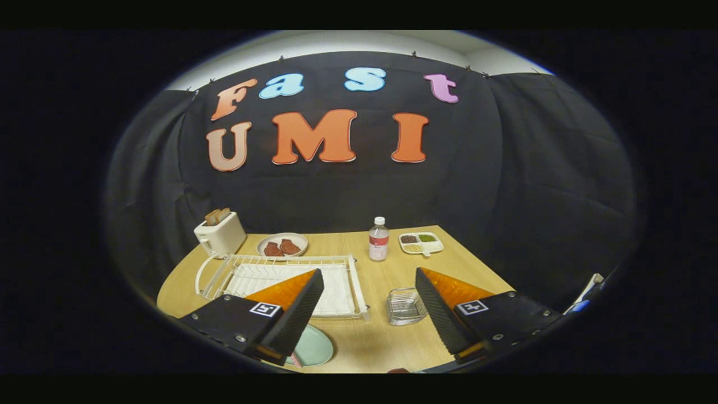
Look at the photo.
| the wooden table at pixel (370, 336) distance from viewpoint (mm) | 297 |
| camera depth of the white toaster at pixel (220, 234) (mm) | 468 |
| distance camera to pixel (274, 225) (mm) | 796 |
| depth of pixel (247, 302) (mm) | 69 |
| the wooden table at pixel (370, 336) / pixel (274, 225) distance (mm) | 702 |
